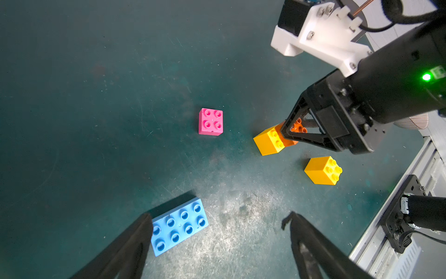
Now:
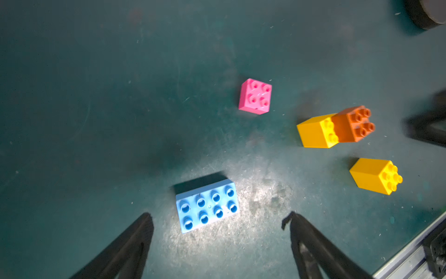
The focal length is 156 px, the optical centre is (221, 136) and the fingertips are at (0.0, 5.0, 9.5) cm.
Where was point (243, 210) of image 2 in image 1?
[215, 223]
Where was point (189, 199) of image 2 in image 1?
[159, 222]
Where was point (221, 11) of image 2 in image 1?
[174, 57]
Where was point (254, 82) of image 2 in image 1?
[207, 110]
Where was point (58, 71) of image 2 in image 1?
[25, 126]
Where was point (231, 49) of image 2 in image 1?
[187, 86]
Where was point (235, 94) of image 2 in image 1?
[194, 122]
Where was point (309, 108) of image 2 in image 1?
[260, 124]
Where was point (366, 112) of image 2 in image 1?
[298, 120]
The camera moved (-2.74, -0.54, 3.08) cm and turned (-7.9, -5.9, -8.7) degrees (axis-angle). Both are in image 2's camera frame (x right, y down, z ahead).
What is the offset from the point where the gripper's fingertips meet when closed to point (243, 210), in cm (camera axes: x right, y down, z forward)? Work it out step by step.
In image 1: (215, 223)
Lens distortion: small
With the camera's turn undone = (215, 223) rotated by (7.9, 5.9, 8.7) degrees = (220, 196)
Shift in x = 220 - 243 = -23 px
Pixels from centre = 220 - 221 = -1 px
Depth = (focal length × move right - pixels from centre × move ahead) / shift = (156 × (-2.74) - (-1) × 3.08) / (-23) = (-427.44 - (-3.08)) / (-23) = -424.36 / (-23) = 18.5 cm
Right of the camera ≈ 2.7 cm
Down from the camera ≈ 8.2 cm
From the fingertips = (right, down, depth) - fingertips = (2.7, 8.2, 18.5) - (0.0, 5.0, 9.5) = (2.7, 3.2, 9.0) cm
Would closing now pinch that exact spot? no
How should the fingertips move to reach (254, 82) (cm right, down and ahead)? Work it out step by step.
In image 1: (207, 110)
Lens distortion: small
With the camera's turn undone = (207, 110) rotated by (7.9, 5.9, 8.7) degrees = (229, 87)
Shift in x = 229 - 254 = -25 px
Pixels from centre = 229 - 221 = 8 px
Depth = (focal length × move right - pixels from centre × move ahead) / shift = (156 × (-2.74) - 8 × 3.08) / (-25) = (-427.44 - 24.64) / (-25) = -452.08 / (-25) = 18.1 cm
Right of the camera ≈ 3.9 cm
Down from the camera ≈ -5.8 cm
From the fingertips = (right, down, depth) - fingertips = (3.9, -5.8, 18.1) - (0.0, 5.0, 9.5) = (3.9, -10.8, 8.6) cm
Would closing now pinch that exact spot? no
